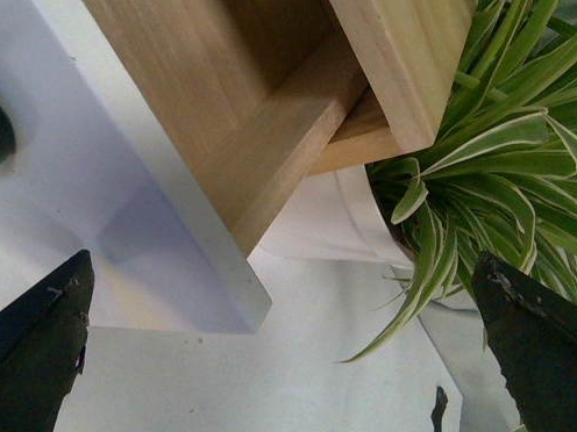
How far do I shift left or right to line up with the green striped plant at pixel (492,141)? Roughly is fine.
Around 4 inches to the right.
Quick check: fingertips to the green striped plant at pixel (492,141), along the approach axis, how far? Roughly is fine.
Around 3 inches forward.
